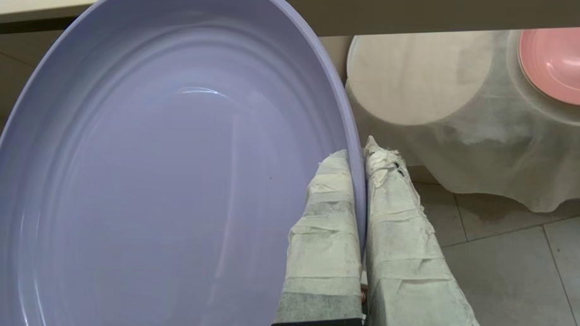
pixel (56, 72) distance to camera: 21cm
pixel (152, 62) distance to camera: 20cm
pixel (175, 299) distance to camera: 17cm
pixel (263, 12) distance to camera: 16cm
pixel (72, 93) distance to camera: 21cm
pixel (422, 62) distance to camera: 70cm
